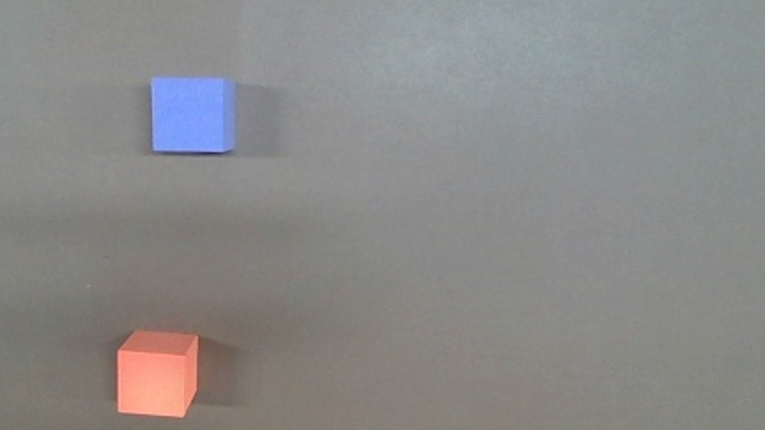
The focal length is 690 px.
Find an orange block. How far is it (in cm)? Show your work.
Location: (154, 360)
Edges: (153, 415), (159, 334)
Size in pixels = √((159 − 153)² + (415 − 334)²) = 81 px
Physical size ≈ 7.5 cm
Distance = focal length × physical size / size in pixels = 690 × 7.5 / 81 = 63.9 cm
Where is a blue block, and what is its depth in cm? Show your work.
Location: (195, 108)
Edges: (153, 115), (234, 115)
Size in pixels = 234 − 153 = 81 px
Physical size ≈ 6.7 cm
Distance = focal length × physical size / size in pixels = 690 × 6.7 / 81 = 57.1 cm
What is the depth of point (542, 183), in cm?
61.1
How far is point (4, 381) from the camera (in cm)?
69.1
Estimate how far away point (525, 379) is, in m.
0.652
